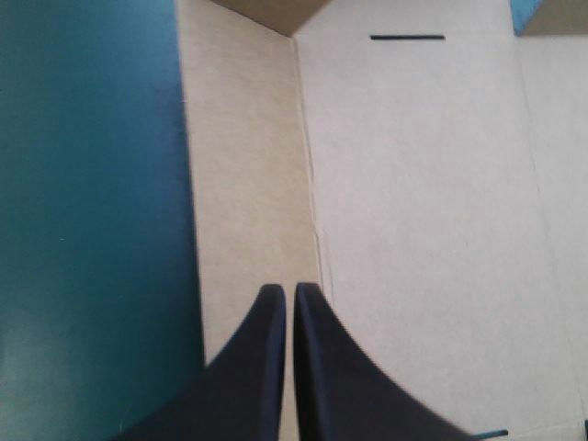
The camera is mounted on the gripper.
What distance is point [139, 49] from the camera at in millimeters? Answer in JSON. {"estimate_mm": 325}
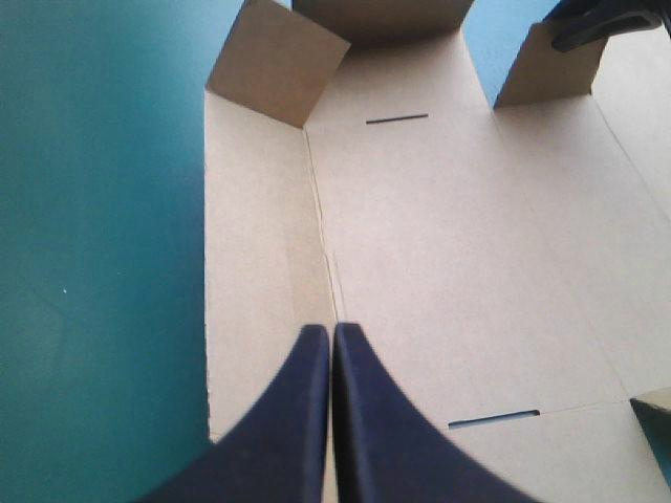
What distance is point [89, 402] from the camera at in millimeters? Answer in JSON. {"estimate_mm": 344}
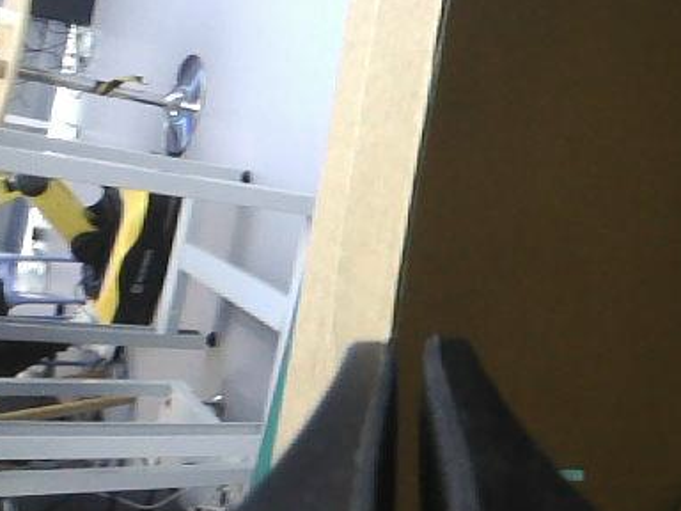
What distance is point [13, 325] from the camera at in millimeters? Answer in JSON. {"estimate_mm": 3122}
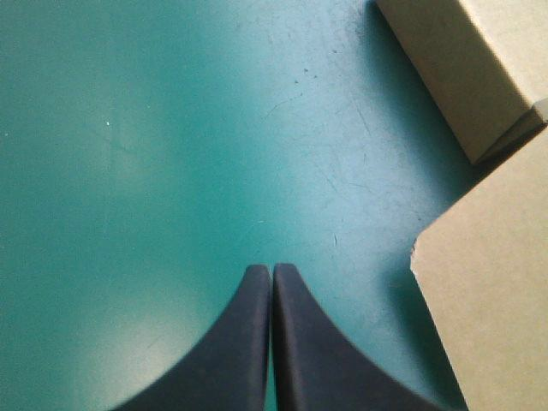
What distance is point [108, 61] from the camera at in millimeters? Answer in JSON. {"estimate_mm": 406}
